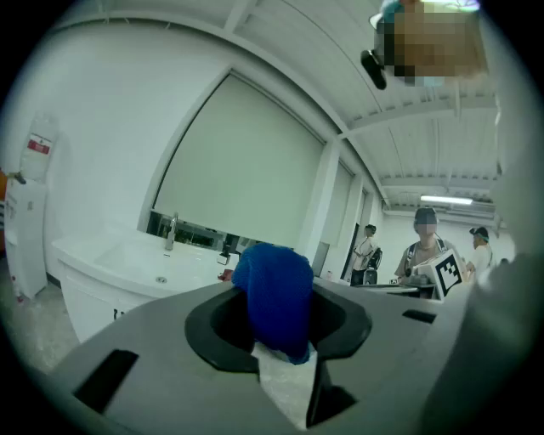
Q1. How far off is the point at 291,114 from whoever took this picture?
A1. Depth: 132.1 cm.

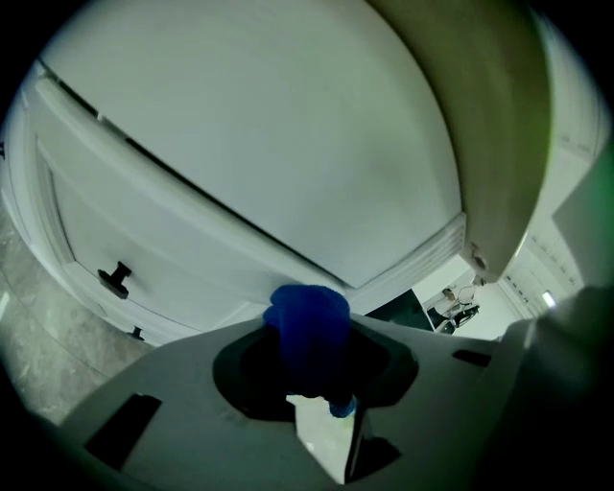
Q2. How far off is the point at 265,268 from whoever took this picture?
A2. Depth: 6.9 cm.

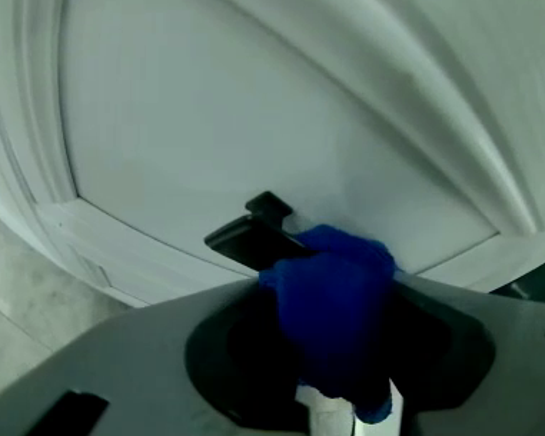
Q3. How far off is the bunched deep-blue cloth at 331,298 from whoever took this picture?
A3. Depth: 6.7 cm.

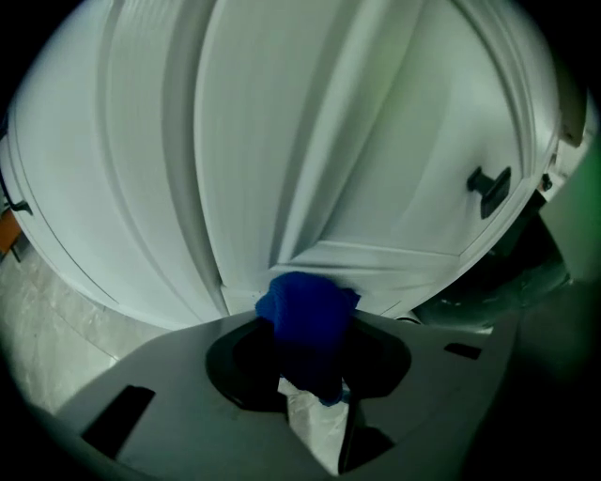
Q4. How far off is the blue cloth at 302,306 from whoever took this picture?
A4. Depth: 6.8 cm.

